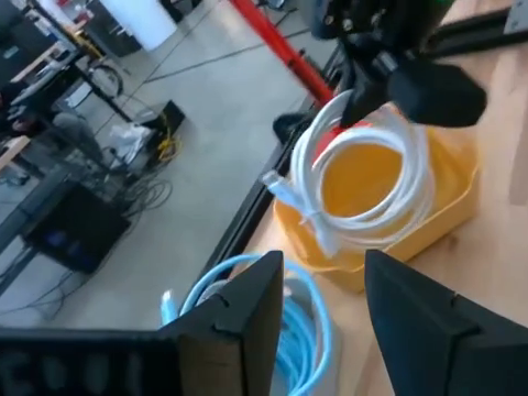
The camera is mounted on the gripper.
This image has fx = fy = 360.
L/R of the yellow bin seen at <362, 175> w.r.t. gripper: right
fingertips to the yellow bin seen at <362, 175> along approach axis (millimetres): 335
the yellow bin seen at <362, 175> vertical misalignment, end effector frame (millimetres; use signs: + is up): -67
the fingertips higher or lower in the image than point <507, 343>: higher
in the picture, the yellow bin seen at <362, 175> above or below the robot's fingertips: above
